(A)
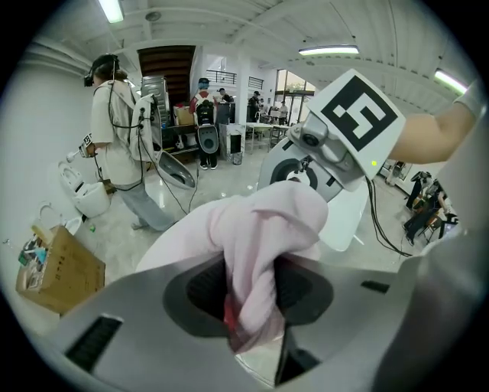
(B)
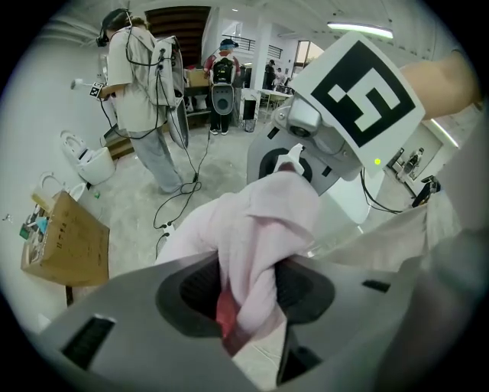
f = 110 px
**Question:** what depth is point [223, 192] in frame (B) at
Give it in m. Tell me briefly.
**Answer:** Approximately 1.22m.

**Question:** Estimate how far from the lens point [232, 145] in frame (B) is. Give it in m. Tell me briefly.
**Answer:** About 1.85m.

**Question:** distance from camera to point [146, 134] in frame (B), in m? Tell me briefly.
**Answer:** Somewhere near 0.64m.

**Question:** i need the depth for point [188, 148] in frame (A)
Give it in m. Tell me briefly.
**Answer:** About 2.17m from the camera.

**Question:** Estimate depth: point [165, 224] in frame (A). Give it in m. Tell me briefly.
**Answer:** About 1.10m from the camera.

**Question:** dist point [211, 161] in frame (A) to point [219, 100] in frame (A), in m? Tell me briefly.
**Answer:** ~1.70m

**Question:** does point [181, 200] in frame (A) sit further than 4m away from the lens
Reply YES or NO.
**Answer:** NO

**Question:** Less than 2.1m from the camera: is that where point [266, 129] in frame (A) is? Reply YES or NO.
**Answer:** NO

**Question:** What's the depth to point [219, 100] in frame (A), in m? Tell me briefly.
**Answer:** Somewhere near 2.40m.

